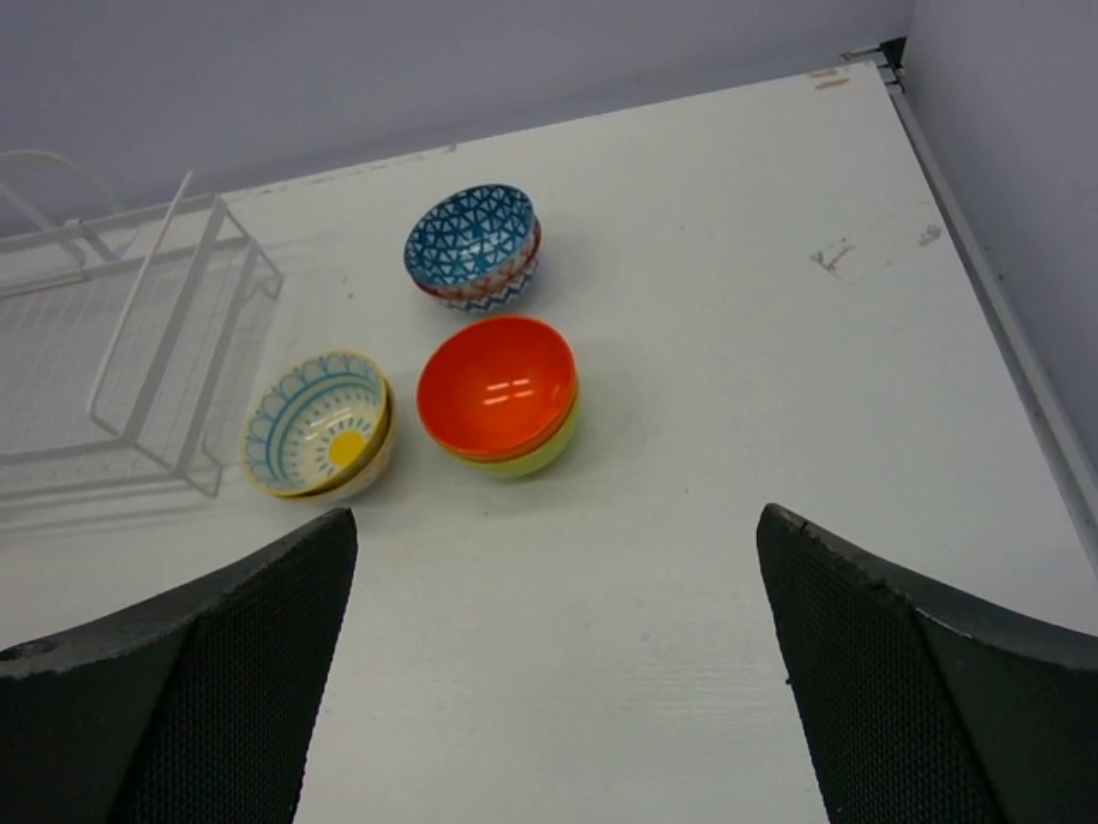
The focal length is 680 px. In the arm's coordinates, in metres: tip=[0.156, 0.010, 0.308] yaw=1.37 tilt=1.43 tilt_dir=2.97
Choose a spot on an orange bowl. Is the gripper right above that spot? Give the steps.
Orange bowl: pixel (498, 385)
Spot straight below the gripper: (680, 712)
Gap right in the image ≈ -0.111 m
Gap up in the image ≈ 0.225 m
Image right, in the arm's axes = (cos(yaw), sin(yaw)) = (cos(1.37), sin(1.37)) = (0.199, 0.980)
Image up, in the arm's axes = (-sin(yaw), cos(yaw)) = (-0.980, 0.199)
Move = gap right · image right + gap up · image up = -0.111 · (0.199, 0.980) + 0.225 · (-0.980, 0.199) = (-0.243, -0.064) m
Target = tip + move = (0.156, 0.010) + (-0.243, -0.064) = (-0.087, -0.054) m
Length of the move = √((-0.243)² + (-0.064)²) = 0.251 m
Lined up (within 0.02 m)? 0.251 ≥ 0.02, so no
